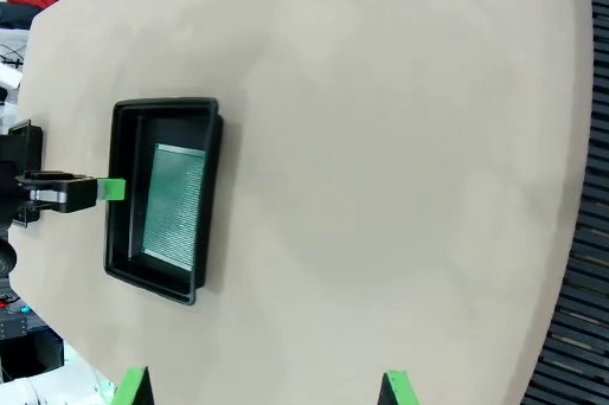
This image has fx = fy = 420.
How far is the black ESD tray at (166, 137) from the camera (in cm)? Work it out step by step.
True span ≈ 19.7 cm
Edge pixels: (155, 293), (169, 98)
Span in the image = sqrt((169 - 155)^2 + (293 - 98)^2) = 196 px
Depth = focal length * true span / span in the image = 420 * 19.7 / 196 = 42.2 cm
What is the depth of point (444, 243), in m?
0.263
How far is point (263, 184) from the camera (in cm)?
35.7
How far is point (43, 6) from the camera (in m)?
2.316
